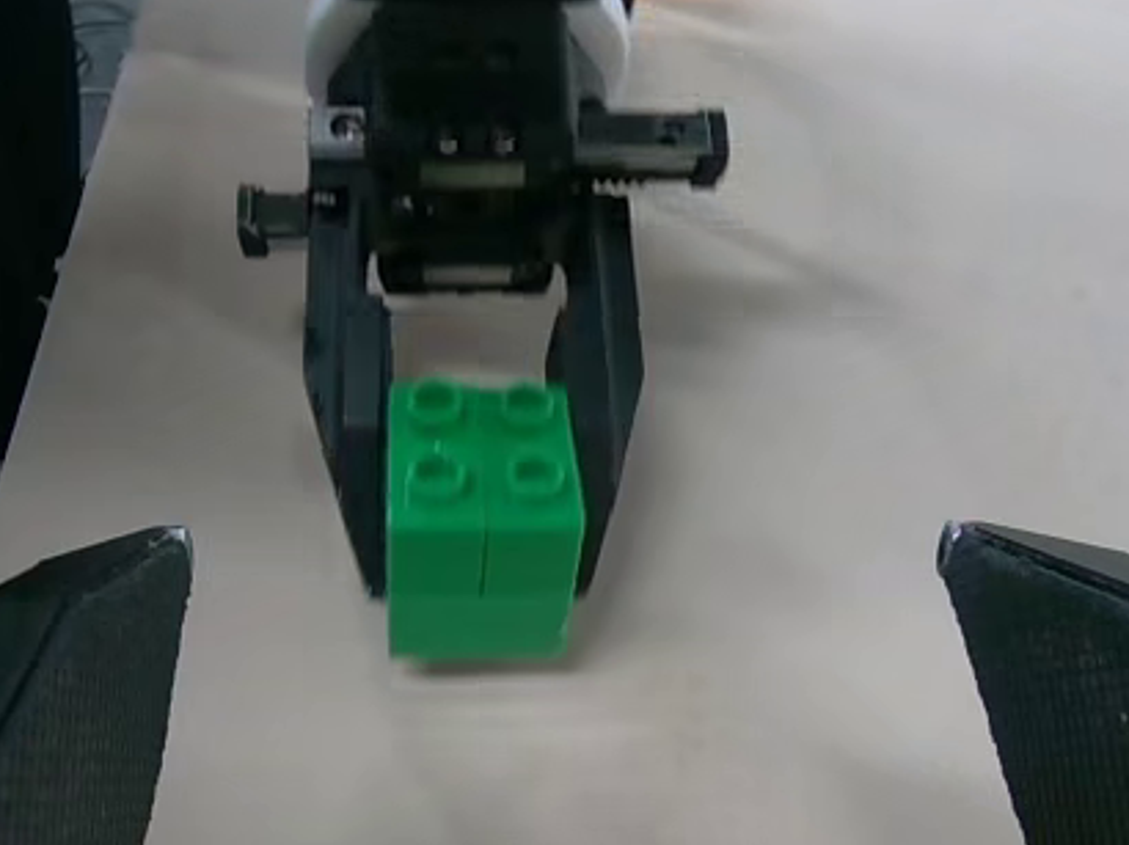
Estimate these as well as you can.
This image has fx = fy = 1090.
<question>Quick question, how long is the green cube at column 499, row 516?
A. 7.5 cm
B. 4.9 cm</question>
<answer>B</answer>
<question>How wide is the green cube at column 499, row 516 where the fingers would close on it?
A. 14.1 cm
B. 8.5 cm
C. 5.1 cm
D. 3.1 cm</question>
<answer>D</answer>
